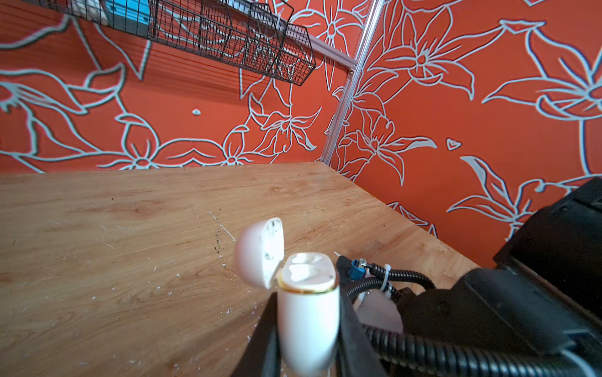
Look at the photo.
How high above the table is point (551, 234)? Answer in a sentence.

It's 24.8cm up.

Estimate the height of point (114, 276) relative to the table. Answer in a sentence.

Its height is 0.0cm.

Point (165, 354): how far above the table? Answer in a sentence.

It's 0.0cm up.

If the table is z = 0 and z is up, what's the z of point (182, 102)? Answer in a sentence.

Its height is 15.0cm.

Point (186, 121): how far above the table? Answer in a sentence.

It's 10.6cm up.

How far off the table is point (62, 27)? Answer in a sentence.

It's 23.9cm up.

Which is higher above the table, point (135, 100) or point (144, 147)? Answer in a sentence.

It's point (135, 100).

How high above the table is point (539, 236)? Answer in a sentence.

It's 24.3cm up.

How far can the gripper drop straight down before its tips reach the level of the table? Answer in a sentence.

The tips are 20.5cm up.

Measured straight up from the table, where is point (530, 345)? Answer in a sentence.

It's 22.0cm up.

